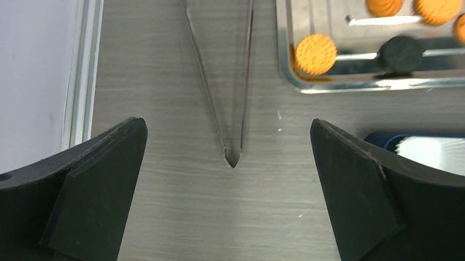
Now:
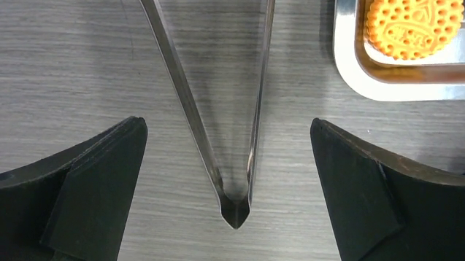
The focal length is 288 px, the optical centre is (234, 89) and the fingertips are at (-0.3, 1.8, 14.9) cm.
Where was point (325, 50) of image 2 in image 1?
[277, 71]
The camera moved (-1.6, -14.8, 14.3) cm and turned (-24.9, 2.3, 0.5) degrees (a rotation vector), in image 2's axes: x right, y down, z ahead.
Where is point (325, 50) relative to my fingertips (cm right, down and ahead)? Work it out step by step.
Match in image 1: (277, 71)
Lens distortion: small
With the camera's turn undone = (277, 71) rotated by (24.9, -2.3, -0.5) degrees = (269, -67)
Disparity in y = -67 - 50 = -117 px
Pixels from centre = -67 - 89 = -156 px
Depth = (focal length * move down - pixels from centre * move ahead) / disparity = (288 * (-14.8) - (-156) * 14.3) / (-117) = (-4262.4 - (-2230.8)) / (-117) = -2031.6 / (-117) = 17.4 cm
Right of the camera = (x - centre x) * depth / focal length = (325 - 234) * 17.4 / 288 = 5.5 cm
Down from the camera = (y - centre y) * depth / focal length = (50 - 89) * 17.4 / 288 = -2.4 cm
From the fingertips = (right, down, depth) - fingertips = (5.5, -2.4, 17.4) - (-0.3, 1.8, 14.9) = (5.8, -4.2, 2.5) cm
Is that point where the fingertips would close? no
